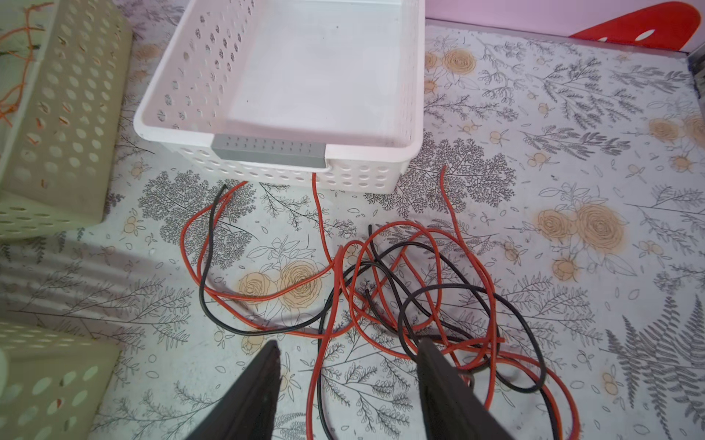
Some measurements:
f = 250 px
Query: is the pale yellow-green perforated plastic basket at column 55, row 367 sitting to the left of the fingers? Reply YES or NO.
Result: YES
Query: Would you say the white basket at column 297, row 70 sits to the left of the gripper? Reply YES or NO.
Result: YES
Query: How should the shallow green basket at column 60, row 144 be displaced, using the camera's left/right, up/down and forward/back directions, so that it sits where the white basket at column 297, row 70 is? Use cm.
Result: Right by 18.4 centimetres, up by 10.7 centimetres, forward by 8.9 centimetres
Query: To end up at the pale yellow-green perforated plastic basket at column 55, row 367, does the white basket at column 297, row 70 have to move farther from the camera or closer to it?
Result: Closer
